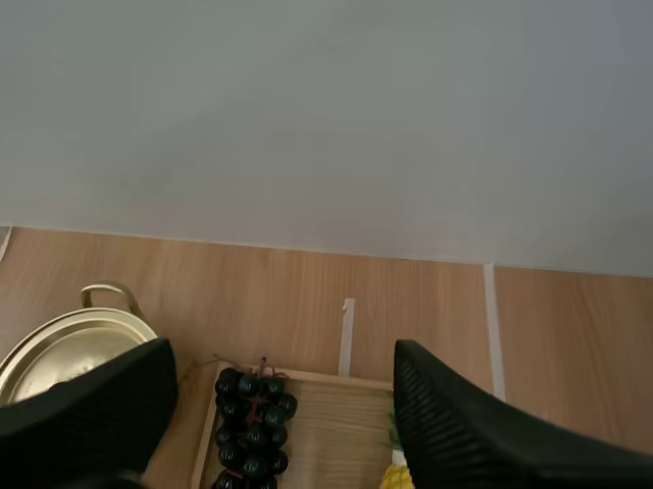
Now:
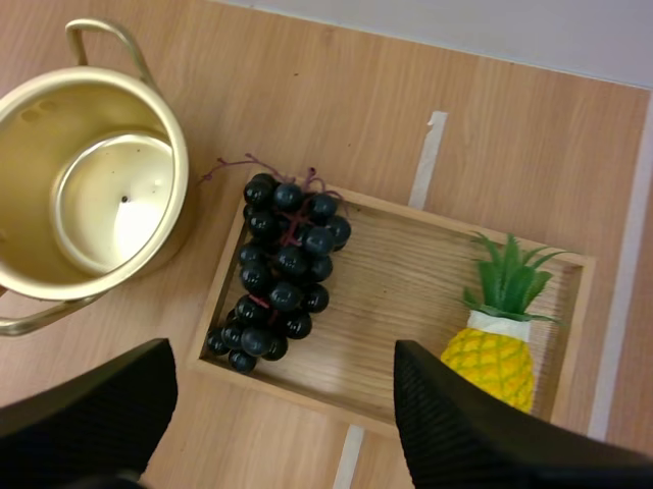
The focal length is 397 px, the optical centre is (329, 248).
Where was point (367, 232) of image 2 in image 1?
[310, 398]
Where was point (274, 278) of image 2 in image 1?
[245, 452]
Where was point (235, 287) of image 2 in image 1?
[213, 463]
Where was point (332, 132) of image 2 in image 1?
[275, 325]
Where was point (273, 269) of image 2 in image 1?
[243, 444]
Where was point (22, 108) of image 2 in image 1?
[43, 349]
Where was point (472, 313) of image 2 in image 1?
[393, 451]
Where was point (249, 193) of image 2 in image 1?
[219, 387]
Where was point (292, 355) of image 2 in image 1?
out of view
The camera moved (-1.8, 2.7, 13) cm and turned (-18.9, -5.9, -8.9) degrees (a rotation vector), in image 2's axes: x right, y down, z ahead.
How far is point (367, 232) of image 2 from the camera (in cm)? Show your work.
In image 1: (310, 398)
Lens distortion: small
With the camera's turn undone = (310, 398) rotated by (18.9, 5.9, 8.9) degrees = (339, 259)
Disparity in x = 339 - 367 = -28 px
Pixels from centre = 339 - 329 = 10 px
Depth = (focal length * move right - pixels from centre * move ahead) / disparity = (397 * (-1.8) - 10 * 13) / (-28) = (-714.6 - 130) / (-28) = -844.6 / (-28) = 30.2 cm
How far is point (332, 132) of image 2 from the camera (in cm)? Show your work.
In image 1: (275, 325)
Lens distortion: small
With the camera's turn undone = (275, 325) rotated by (18.9, 5.9, 8.9) degrees = (316, 187)
Disparity in y = 187 - 132 = 55 px
Pixels from centre = 187 - 248 = -61 px
Depth = (focal length * move down - pixels from centre * move ahead) / disparity = (397 * 2.7 - (-61) * 13) / 55 = (1071.9 - (-793)) / 55 = 1864.9 / 55 = 33.9 cm
